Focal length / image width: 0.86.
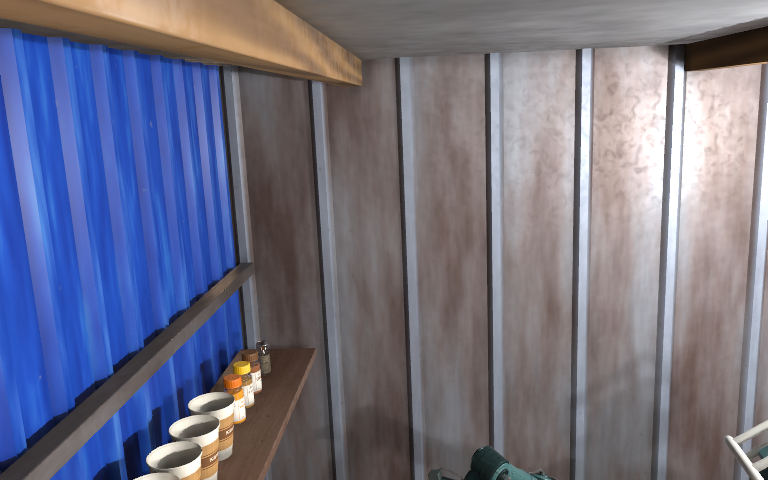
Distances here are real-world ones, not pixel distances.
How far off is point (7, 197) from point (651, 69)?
154.3cm

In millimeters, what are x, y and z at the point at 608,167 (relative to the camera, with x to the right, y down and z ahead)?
(613, -198, 1819)

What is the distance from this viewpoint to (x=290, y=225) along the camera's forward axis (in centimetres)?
190.3

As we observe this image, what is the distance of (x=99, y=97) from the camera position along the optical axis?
45.19 inches

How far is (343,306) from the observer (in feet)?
6.374

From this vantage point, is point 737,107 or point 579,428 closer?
point 737,107

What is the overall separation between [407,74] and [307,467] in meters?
1.215

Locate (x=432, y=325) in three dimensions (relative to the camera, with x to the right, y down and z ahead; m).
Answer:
(0.141, 0.249, 1.939)

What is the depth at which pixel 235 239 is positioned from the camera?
1.918 m

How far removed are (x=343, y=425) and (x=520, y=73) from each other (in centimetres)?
114.2

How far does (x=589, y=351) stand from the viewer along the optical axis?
1.928 meters

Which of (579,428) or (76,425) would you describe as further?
(579,428)

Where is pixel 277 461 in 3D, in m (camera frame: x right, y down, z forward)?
(-0.329, 0.684, 2.056)

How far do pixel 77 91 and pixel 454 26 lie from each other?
24.62 inches

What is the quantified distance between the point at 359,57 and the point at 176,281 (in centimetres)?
72.8

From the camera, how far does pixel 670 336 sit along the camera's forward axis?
1.889 m

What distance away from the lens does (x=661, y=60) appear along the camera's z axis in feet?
5.759

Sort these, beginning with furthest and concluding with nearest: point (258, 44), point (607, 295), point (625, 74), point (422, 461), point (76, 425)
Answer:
point (422, 461) > point (607, 295) > point (625, 74) > point (76, 425) > point (258, 44)

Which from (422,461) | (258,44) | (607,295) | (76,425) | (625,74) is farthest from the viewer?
(422,461)

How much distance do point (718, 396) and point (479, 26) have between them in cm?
141.1

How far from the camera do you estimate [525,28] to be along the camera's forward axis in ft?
3.857

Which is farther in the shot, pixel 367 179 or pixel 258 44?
pixel 367 179

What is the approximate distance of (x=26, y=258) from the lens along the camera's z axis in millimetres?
934
